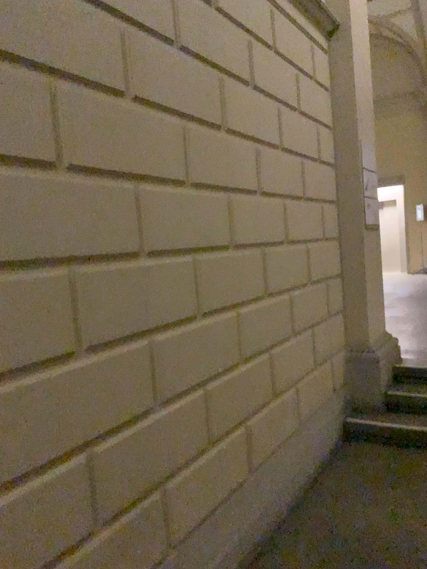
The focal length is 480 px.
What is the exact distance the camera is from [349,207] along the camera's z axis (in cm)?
365

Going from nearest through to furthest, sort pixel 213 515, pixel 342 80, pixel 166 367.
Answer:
1. pixel 166 367
2. pixel 213 515
3. pixel 342 80

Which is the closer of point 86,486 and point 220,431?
point 86,486

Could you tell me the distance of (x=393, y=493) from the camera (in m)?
2.74

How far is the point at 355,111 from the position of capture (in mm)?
3783

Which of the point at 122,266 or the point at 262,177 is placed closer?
the point at 122,266

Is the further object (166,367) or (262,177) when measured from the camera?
(262,177)

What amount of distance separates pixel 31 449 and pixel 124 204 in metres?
0.81

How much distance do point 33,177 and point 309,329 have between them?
218 centimetres

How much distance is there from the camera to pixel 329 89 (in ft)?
11.8

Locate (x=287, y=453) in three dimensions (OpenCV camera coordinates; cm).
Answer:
(42, 100, 271)

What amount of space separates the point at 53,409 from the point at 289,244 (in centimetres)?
186

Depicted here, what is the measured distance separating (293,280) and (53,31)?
193 centimetres

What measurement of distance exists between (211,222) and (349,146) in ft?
6.70

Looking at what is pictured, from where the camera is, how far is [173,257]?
73.6 inches

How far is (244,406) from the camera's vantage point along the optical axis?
7.59 ft

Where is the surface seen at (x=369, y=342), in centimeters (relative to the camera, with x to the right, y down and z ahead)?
(128, 52, 390)

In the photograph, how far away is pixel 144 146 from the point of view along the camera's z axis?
5.66 ft

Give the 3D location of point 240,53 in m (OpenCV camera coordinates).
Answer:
(0.14, -1.13, 2.39)

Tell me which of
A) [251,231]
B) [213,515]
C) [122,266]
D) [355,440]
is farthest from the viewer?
[355,440]

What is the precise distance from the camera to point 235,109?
234 cm

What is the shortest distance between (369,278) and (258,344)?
1769 mm

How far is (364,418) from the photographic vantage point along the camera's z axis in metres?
3.60
